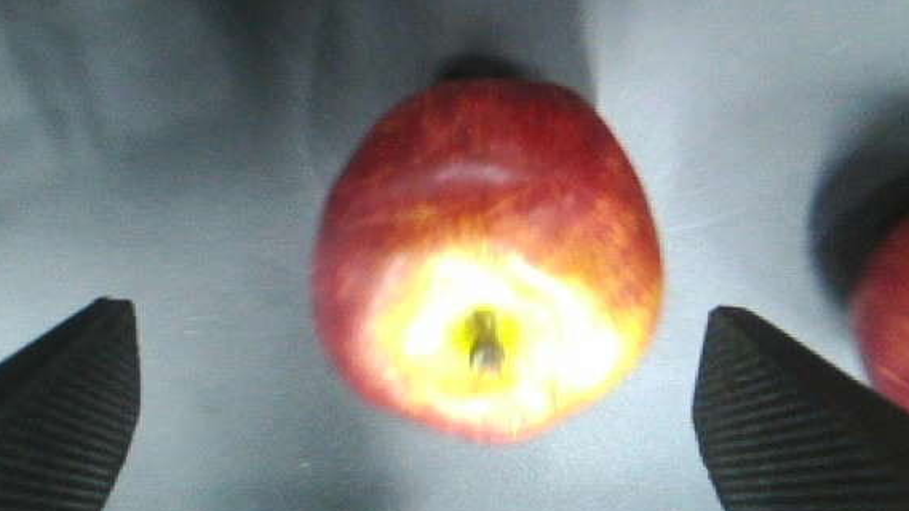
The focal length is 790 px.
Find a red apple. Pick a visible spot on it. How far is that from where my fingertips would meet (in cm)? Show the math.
Where the fingertips would meet: at (435, 361), depth: about 12.0 cm
Red apple: at (488, 262), depth: about 14.5 cm
Ahead = object depth - fingertip depth = 14.5 - 12.0 = 2.5 cm
Right of the fingertips: about 1.0 cm
Down from the fingertips: about -1.2 cm
Straight-line distance = sqrt(ahead^2 + right^2 + down^2) = sqrt(2.5^2 + 1.0^2 + (-1.2)^2) = 2.9 cm
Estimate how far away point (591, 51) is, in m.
0.214
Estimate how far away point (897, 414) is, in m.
0.088
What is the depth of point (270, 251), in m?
0.241
